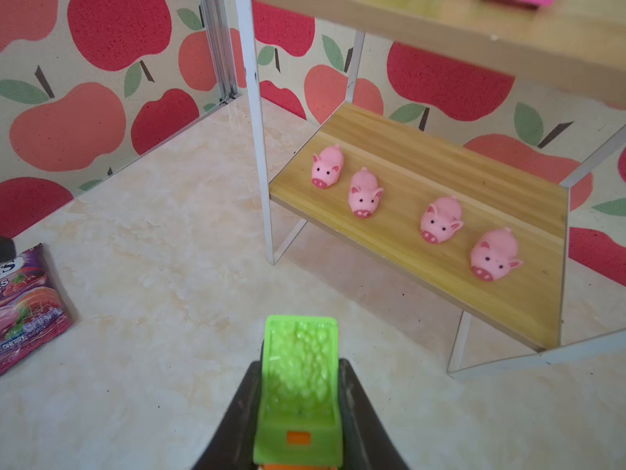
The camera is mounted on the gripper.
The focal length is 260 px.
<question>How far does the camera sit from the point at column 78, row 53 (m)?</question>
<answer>I'd estimate 0.408 meters.</answer>
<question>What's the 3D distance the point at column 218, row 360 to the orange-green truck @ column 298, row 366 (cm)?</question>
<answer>Close to 30.6 centimeters.</answer>
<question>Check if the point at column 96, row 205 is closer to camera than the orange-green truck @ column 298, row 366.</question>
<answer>No</answer>
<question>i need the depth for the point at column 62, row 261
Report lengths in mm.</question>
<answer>It's 393 millimeters away.</answer>
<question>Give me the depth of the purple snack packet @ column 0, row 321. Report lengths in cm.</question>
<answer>31.5 centimeters, roughly.</answer>
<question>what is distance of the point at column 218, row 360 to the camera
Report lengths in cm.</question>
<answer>Approximately 34.3 centimeters.</answer>
